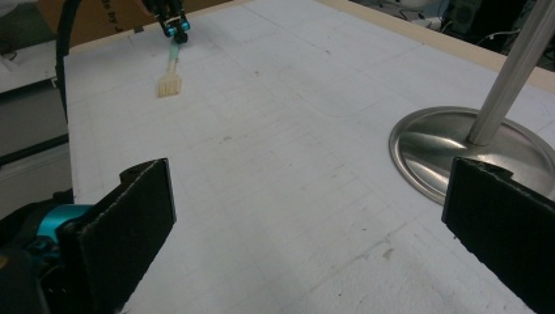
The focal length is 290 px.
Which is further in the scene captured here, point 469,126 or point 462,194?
point 469,126

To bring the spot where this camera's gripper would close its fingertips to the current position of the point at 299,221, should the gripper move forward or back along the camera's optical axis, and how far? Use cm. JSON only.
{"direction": "forward", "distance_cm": 12.7}

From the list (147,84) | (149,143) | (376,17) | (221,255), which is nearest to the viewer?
(221,255)

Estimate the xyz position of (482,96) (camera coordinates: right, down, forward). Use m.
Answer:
(0.242, -0.071, 0.334)

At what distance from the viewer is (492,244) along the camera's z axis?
0.239ft

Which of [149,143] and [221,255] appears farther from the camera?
[149,143]

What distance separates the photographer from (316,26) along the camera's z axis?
51.9 cm

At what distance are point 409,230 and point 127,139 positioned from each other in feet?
1.037

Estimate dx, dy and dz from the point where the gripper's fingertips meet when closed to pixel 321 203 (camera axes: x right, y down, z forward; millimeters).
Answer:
(30, 35, 137)

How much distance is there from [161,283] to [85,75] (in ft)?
1.365

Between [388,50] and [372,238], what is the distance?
0.324m

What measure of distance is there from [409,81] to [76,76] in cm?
51.5

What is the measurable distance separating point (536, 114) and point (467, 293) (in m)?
0.233

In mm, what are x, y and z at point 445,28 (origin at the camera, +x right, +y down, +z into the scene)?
(897, -685, 1506)

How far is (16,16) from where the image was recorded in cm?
205.3

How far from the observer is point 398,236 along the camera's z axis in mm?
222

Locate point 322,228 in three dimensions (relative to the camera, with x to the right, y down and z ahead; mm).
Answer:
(37, 59, 233)

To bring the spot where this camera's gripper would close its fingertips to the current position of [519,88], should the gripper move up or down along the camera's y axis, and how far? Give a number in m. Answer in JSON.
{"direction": "up", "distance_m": 0.058}

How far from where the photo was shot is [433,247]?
8.37 inches

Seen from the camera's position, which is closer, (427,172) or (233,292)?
(233,292)

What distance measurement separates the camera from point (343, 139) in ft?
0.999

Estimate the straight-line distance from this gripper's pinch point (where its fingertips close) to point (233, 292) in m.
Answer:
0.135

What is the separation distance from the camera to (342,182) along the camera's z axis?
264 mm

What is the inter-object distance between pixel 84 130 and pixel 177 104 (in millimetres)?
120

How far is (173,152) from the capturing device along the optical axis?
0.314m

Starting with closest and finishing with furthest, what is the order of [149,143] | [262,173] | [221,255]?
[221,255]
[262,173]
[149,143]

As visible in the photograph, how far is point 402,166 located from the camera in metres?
0.267
